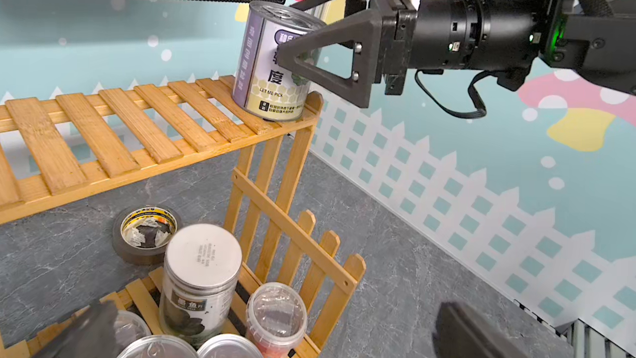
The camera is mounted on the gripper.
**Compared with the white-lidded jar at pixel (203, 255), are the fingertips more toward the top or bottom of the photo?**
The fingertips are closer to the bottom edge than the white-lidded jar at pixel (203, 255).

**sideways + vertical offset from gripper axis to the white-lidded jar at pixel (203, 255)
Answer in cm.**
Shift 7.5 cm to the left and 18.5 cm down.

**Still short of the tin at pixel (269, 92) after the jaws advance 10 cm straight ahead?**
Yes

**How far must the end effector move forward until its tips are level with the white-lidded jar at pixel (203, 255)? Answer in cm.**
That'd be 20.6 cm.

